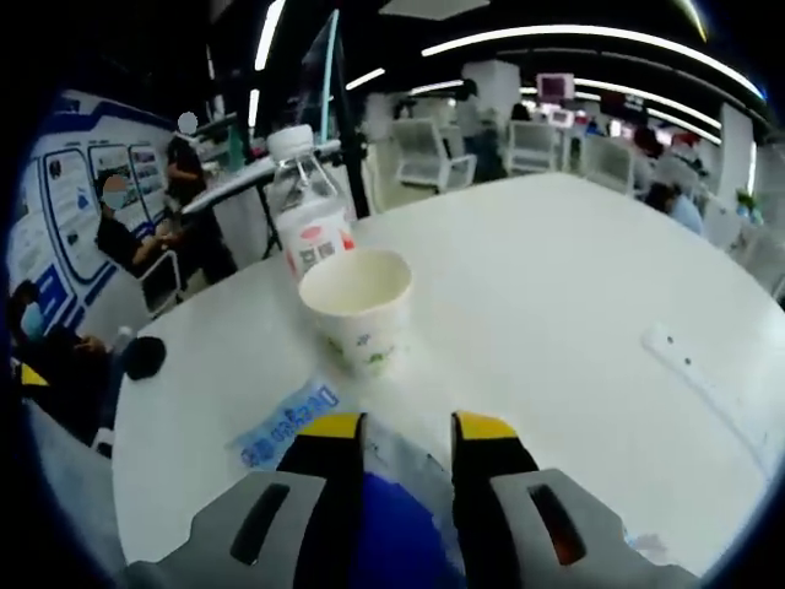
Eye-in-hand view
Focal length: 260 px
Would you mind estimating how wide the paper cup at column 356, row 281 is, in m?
0.061

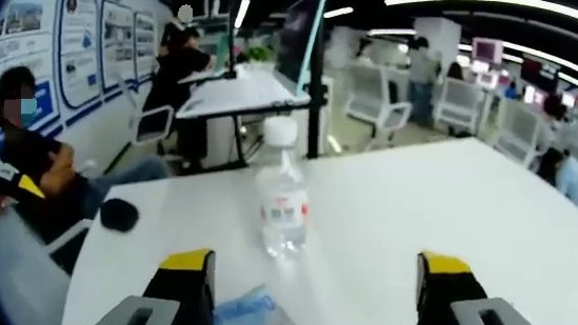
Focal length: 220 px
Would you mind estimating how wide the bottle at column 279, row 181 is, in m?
0.050

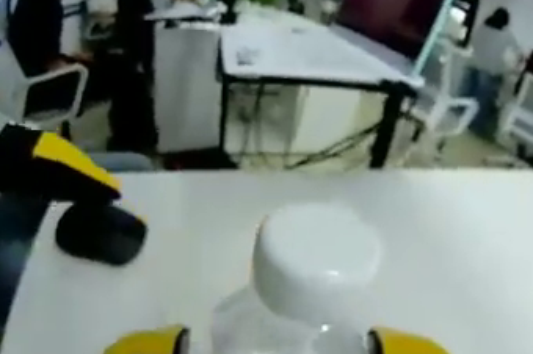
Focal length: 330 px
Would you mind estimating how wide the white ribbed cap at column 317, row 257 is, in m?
0.028

